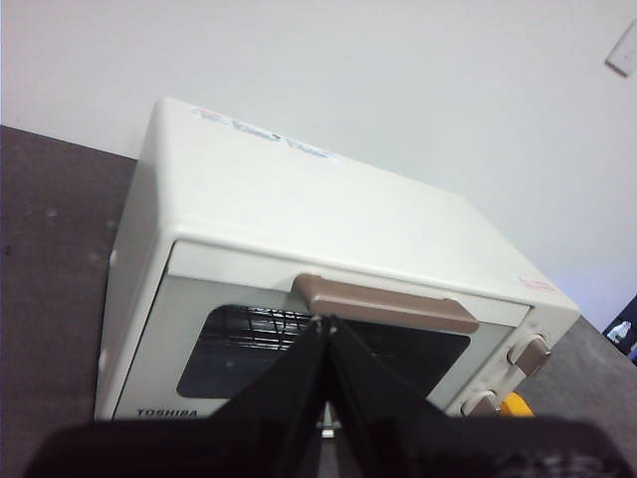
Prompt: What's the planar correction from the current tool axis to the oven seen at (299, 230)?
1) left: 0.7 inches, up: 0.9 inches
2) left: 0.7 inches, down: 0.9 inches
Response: 2

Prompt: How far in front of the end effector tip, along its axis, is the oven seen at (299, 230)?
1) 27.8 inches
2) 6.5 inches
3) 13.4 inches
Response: 2

